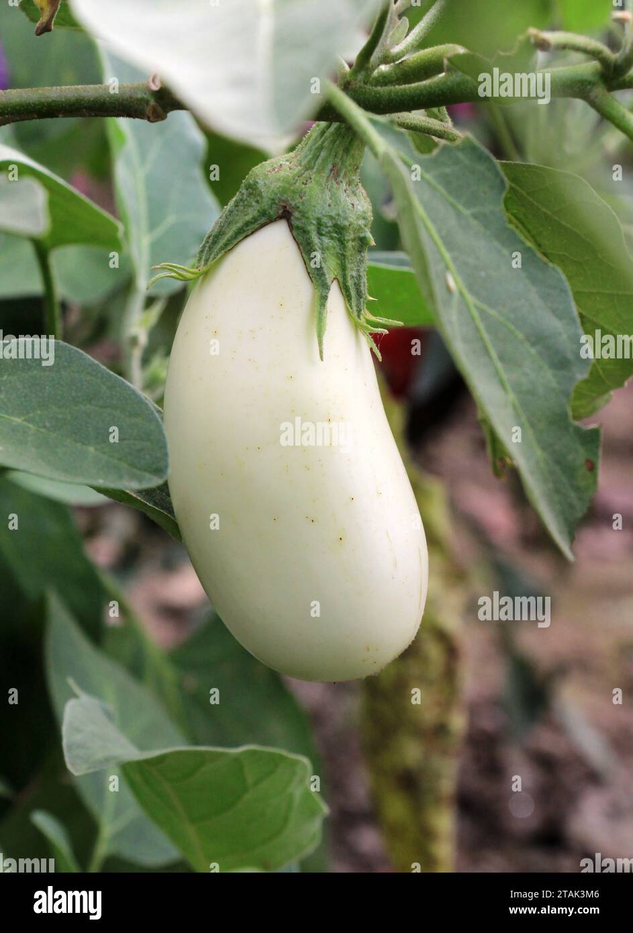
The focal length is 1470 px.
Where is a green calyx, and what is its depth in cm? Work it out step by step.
Position in the image: (308, 217)
Edges: (265, 162), (384, 332)
Size in the image = √((384 − 265)² + (332 − 162)²) = 208 px
Real size ≈ 6.2 cm
Depth = focal length × real size / size in the image = 1470 × 6.2 / 208 = 43.8 cm
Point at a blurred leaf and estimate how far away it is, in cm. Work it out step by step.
Position in the image: (501, 317)
Edges: (384, 123), (568, 556)
Size in the image = √((568 − 384)² + (556 − 123)²) = 470 px
Real size ≈ 13.0 cm
Depth = focal length × real size / size in the image = 1470 × 13.0 / 470 = 40.7 cm
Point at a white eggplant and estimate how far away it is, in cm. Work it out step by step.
Position in the image: (291, 469)
Edges: (235, 246), (344, 678)
Size in the image = √((344 − 235)² + (678 − 246)²) = 446 px
Real size ≈ 13.0 cm
Depth = focal length × real size / size in the image = 1470 × 13.0 / 446 = 42.8 cm
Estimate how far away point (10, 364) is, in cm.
44.6
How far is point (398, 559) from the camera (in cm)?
43.8
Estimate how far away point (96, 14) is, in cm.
31.5
